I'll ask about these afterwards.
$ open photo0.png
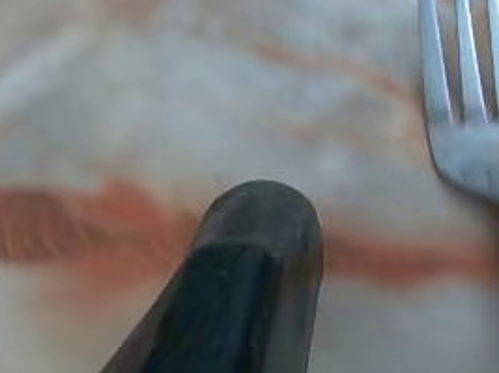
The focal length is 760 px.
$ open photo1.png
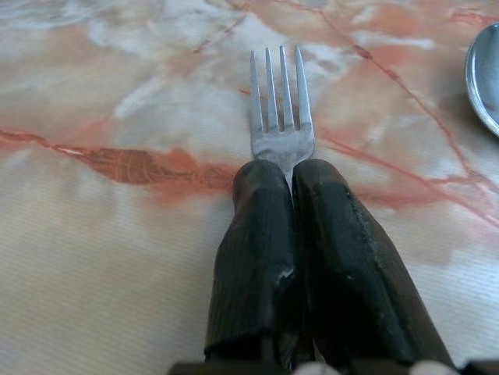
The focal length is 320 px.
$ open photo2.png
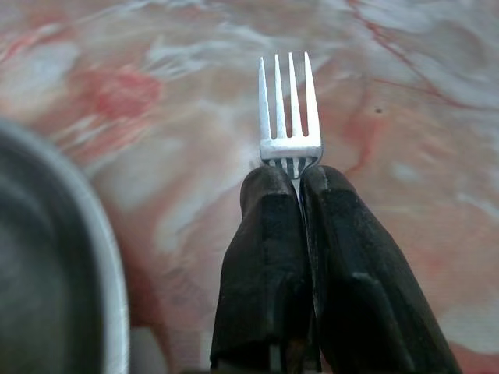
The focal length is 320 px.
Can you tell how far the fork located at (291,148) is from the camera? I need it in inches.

5 inches.

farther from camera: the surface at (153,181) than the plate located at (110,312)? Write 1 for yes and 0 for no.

1

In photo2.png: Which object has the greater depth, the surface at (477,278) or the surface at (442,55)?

The surface at (442,55).

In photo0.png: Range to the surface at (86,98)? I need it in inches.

6 inches.

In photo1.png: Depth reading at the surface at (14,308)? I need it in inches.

3 inches.

